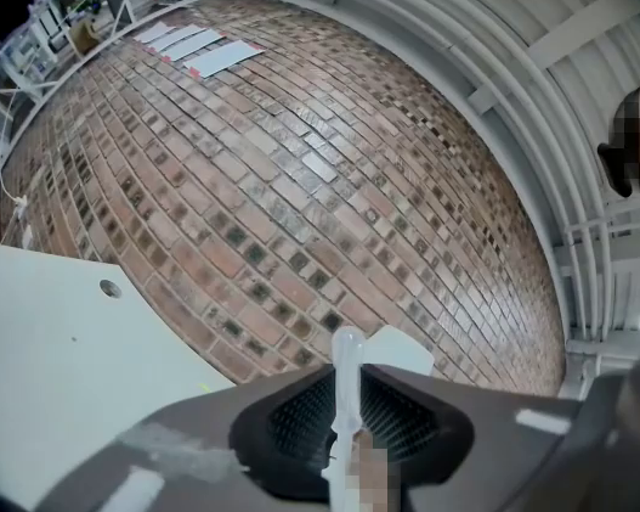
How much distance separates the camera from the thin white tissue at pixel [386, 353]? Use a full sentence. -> From where the picture was taken, the thin white tissue at pixel [386, 353] is about 12.5 inches away.
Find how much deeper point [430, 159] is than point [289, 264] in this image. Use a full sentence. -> The additional distance from the camera to point [430, 159], beyond point [289, 264], is 6.3 inches.
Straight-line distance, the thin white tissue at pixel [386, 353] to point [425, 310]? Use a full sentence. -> The thin white tissue at pixel [386, 353] and point [425, 310] sit about 11.3 inches from each other.
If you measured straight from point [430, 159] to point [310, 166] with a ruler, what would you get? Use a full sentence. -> A string stretched from point [430, 159] to point [310, 166] would measure 19.5 inches.
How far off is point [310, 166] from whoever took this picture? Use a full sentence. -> Along the camera's viewing axis, point [310, 166] is 20.4 inches out.
